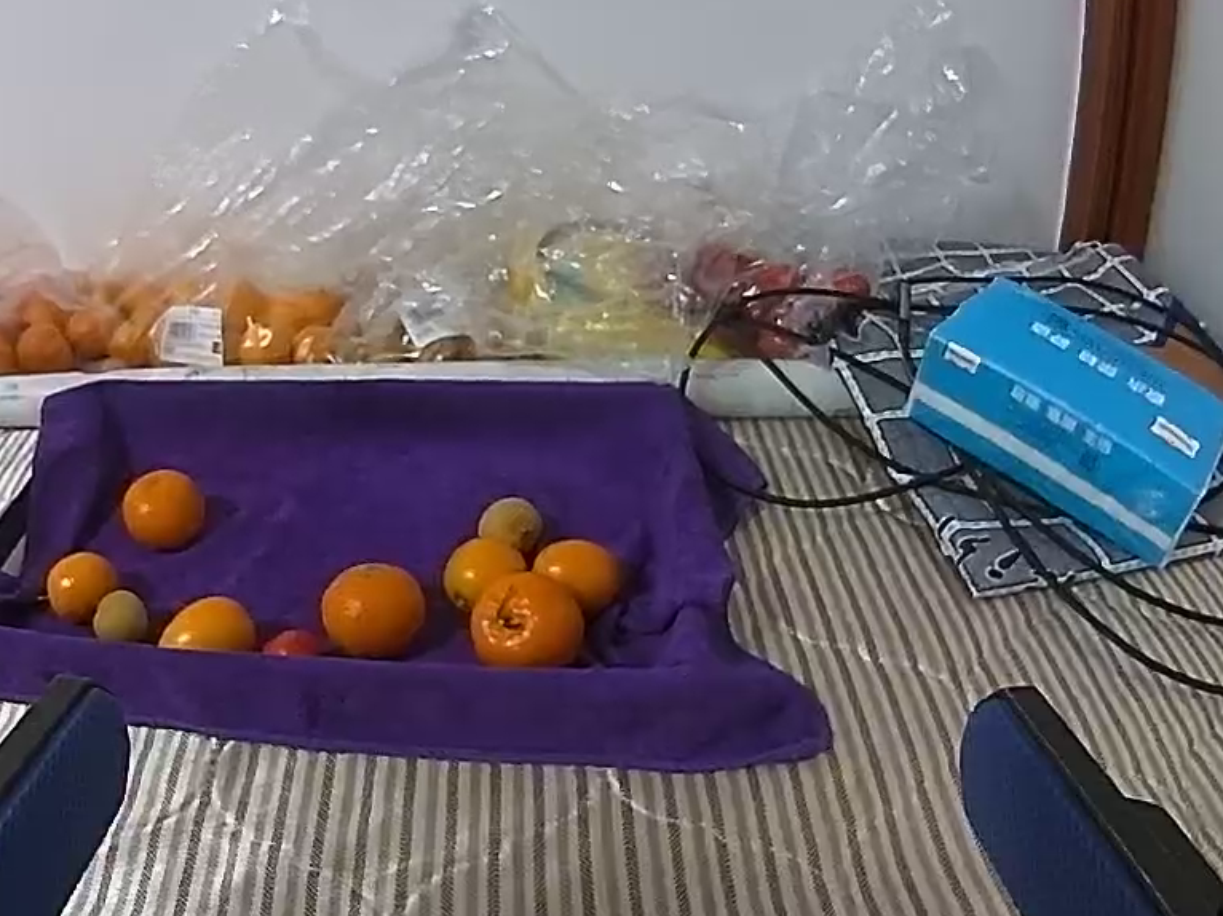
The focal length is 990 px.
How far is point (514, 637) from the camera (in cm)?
36.6
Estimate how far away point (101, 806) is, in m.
0.099
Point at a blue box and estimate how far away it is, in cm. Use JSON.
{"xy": [1027, 390], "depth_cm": 42.5}
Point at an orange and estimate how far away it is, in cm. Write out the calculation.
Position in the image: (371, 605)
Edge pixels: (321, 611), (425, 611)
Size in the image = 425 - 321 = 104 px
True size: about 4.3 cm
Depth = focal length * true size / size in the image = 990 * 4.3 / 104 = 40.9 cm
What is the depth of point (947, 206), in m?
0.678
